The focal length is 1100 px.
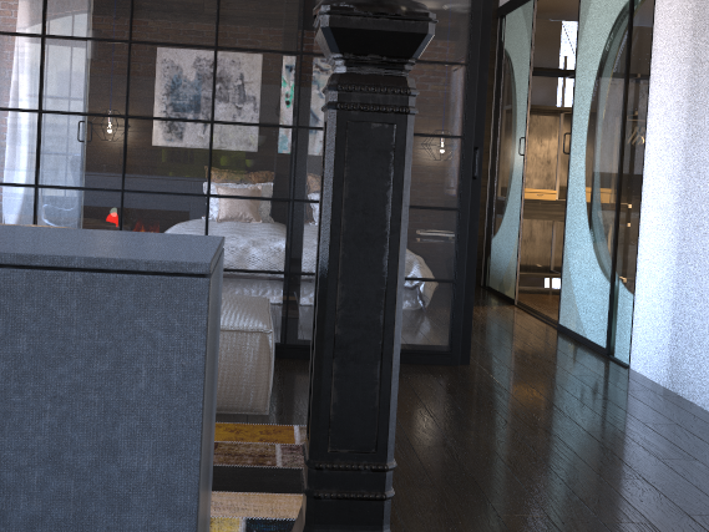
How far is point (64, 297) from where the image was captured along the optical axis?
1629mm

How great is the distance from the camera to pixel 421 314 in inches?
227

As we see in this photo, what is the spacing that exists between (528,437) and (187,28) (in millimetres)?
2704

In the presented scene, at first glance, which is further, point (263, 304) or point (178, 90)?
point (178, 90)

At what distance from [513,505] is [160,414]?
1.97 m

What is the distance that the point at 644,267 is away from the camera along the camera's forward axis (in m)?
5.87

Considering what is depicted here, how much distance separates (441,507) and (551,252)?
7.00m

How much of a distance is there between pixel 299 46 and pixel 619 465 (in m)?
2.74

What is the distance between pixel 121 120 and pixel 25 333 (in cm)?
406

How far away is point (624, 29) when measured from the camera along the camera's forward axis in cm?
631

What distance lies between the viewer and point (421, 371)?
5.55 meters

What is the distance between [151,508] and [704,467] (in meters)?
2.81

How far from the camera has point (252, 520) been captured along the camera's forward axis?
10.1 feet

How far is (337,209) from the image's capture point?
76.1 inches

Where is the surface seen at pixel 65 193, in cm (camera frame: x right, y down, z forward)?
(-145, -36, 555)

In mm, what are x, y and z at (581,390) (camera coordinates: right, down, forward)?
(1084, 594, 5303)

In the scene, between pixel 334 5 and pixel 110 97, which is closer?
pixel 334 5

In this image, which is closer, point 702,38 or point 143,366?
point 143,366

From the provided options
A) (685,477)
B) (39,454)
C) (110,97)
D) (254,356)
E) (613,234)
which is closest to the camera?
(39,454)

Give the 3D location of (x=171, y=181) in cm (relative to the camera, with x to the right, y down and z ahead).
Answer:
(-93, -43, 559)

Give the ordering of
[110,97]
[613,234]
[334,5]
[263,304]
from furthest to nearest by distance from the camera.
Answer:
[613,234] > [110,97] > [263,304] > [334,5]

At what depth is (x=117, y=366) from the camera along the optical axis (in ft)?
5.40

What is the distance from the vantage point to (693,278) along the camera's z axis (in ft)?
17.1
